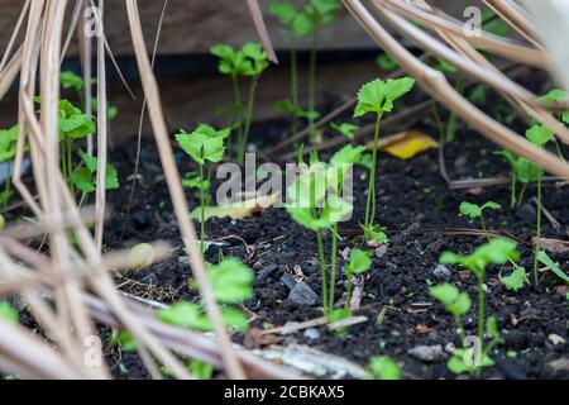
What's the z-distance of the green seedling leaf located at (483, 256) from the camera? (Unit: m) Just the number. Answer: 0.444
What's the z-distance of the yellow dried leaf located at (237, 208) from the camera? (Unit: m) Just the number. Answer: 0.599
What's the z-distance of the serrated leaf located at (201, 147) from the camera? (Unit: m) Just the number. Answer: 0.537
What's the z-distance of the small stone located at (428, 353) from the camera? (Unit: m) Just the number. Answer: 0.472
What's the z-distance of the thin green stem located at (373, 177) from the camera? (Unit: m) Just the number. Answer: 0.554
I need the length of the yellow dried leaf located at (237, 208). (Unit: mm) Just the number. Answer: 37
